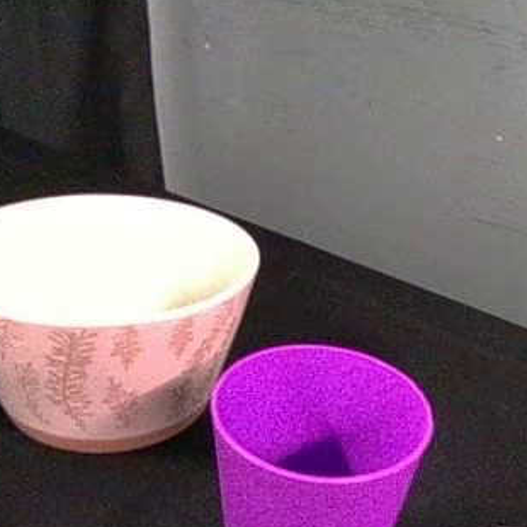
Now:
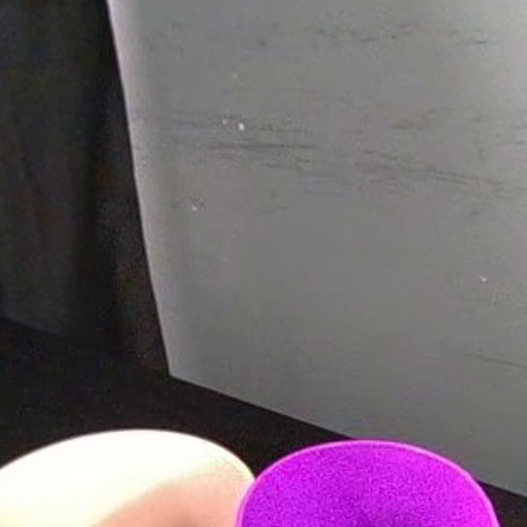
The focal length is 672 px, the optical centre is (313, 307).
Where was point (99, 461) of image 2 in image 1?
[97, 220]
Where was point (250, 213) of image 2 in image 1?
[265, 53]
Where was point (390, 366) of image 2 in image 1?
[391, 225]
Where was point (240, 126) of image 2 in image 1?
out of view
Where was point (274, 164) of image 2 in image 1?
out of view
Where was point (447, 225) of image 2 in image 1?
[470, 77]
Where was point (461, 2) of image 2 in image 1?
out of view
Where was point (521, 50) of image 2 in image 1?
out of view
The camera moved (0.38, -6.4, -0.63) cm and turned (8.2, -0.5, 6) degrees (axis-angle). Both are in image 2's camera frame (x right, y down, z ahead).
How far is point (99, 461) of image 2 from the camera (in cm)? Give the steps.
Same point in image 1: (97, 220)
Lens distortion: small
Corrected for the turn = (97, 220) rotated by (-8.2, 0.5, -6) degrees = (102, 339)
Parallax in y = 339 − 461 = -122 px
Pixels from centre = 339 − 307 = 32 px
Depth = (focal length × move down − pixels from centre × move ahead) / parallax = (672 × (-6.4) − 32 × (-0.63)) / (-122) = (-4300.8 − (-20.16)) / (-122) = -4280.64 / (-122) = 35.1 cm
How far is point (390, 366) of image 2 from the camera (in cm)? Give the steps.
Same point in image 1: (391, 225)
Lens distortion: small
Corrected for the turn = (391, 225) rotated by (-8.2, 0.5, -6) degrees = (392, 313)
Parallax in y = 313 − 366 = -53 px
Pixels from centre = 313 − 307 = 6 px
Depth = (focal length × move down − pixels from centre × move ahead) / parallax = (672 × (-6.4) − 6 × (-0.63)) / (-53) = (-4300.8 − (-3.78)) / (-53) = -4297.02 / (-53) = 81.1 cm
